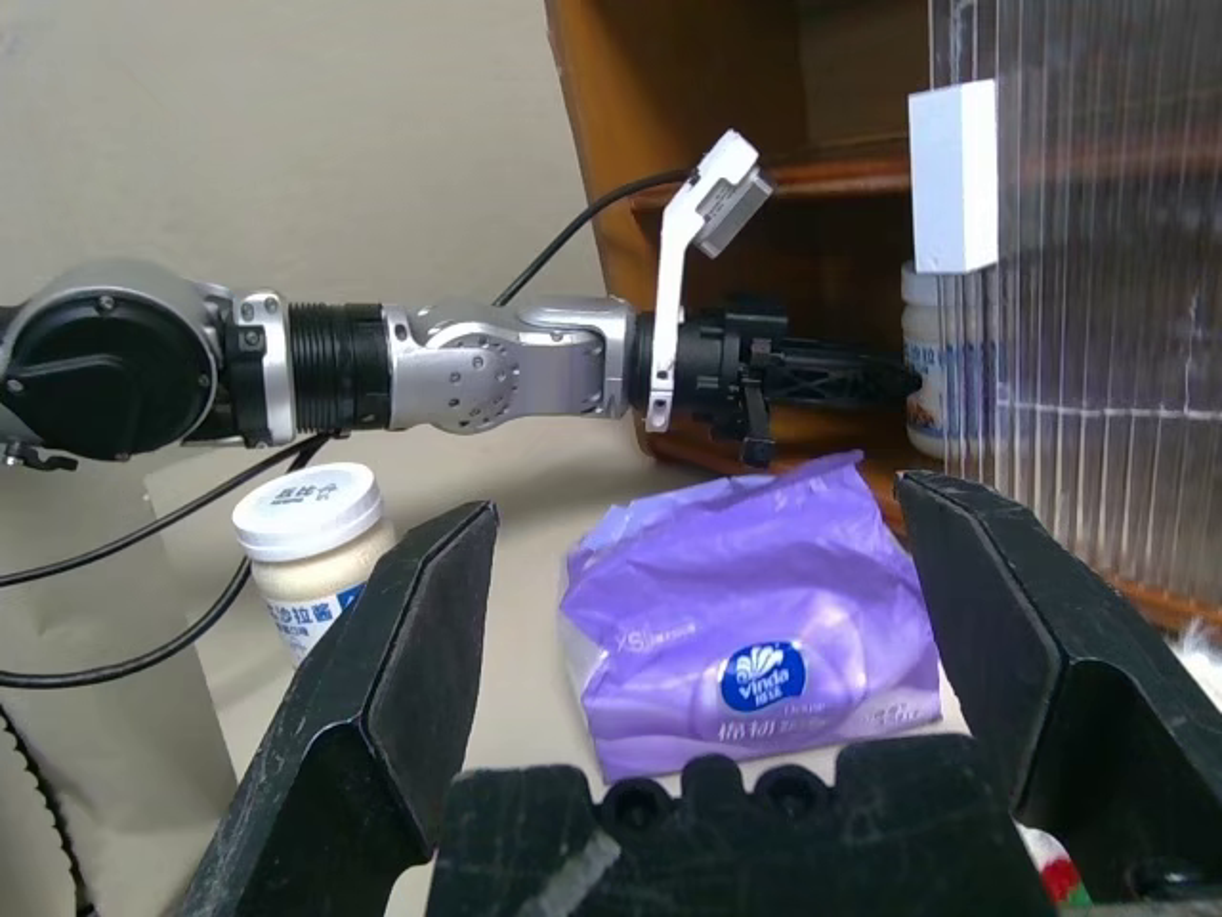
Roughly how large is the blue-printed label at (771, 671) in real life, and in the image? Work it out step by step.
True size ≈ 2.5 cm
Endpoints: (719, 689), (803, 661)
Size in pixels = √((803 - 719)² + (689 - 661)²) = 89 px
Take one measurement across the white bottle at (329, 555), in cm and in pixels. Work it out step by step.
True size ≈ 5.4 cm
Endpoints: (256, 583), (394, 531)
Size in pixels = √((394 - 256)² + (583 - 531)²) = 147 px
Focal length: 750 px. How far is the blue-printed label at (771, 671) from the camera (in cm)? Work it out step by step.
Depth = focal length × true size / size in pixels = 750 × 2.5 / 89 = 21.1 cm
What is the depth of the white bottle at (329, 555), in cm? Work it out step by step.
Depth = focal length × true size / size in pixels = 750 × 5.4 / 147 = 27.6 cm
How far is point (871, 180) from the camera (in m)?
0.272
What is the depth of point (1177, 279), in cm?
21.3
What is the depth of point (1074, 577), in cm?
7.4
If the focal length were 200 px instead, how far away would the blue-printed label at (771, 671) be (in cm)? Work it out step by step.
Depth = focal length × true size / size in pixels = 200 × 2.5 / 89 = 5.6 cm
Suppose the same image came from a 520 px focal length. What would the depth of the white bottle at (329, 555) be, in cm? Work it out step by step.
Depth = focal length × true size / size in pixels = 520 × 5.4 / 147 = 19.1 cm
